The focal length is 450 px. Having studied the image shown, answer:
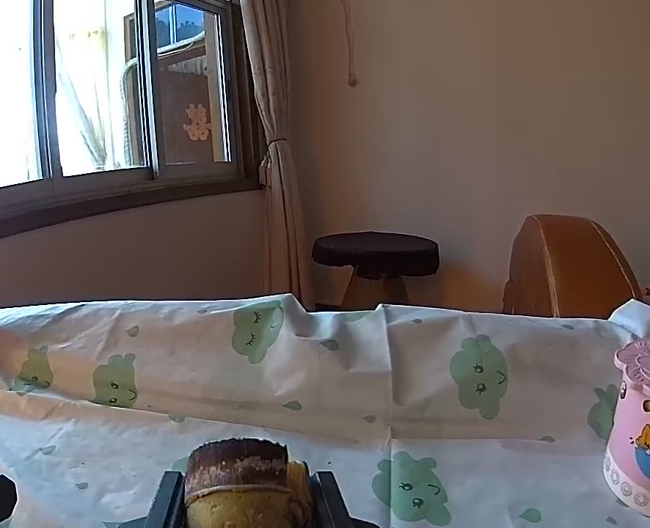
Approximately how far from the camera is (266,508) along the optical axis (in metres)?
0.085

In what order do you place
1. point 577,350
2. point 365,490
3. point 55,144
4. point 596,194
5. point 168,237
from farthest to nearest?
point 596,194 > point 168,237 > point 55,144 > point 577,350 > point 365,490

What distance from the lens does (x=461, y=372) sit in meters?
0.307

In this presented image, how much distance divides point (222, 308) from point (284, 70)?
7.141 feet

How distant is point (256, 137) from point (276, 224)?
0.481 metres

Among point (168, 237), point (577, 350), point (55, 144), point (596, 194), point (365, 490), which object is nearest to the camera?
point (365, 490)

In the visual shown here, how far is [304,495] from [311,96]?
8.562 ft

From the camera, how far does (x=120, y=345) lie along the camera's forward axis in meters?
0.345

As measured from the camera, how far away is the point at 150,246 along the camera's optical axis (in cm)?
166.9

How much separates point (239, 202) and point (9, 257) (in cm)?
122.8

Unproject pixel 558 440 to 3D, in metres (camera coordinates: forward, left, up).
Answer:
(0.274, -0.173, -0.112)

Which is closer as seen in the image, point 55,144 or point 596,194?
point 55,144

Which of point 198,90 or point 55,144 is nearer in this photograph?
point 55,144

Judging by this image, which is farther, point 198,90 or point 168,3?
point 198,90

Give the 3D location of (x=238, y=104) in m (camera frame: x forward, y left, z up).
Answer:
(2.224, 0.413, 0.847)

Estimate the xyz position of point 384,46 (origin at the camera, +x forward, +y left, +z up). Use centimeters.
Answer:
(227.4, -36.3, 121.0)

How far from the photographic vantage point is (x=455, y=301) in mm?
2386

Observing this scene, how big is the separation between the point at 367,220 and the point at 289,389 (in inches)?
88.10

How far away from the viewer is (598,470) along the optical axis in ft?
0.791

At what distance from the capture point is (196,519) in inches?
3.31

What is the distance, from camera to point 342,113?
244.4cm

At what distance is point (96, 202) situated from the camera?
1.424 meters

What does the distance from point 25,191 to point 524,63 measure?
227.3cm
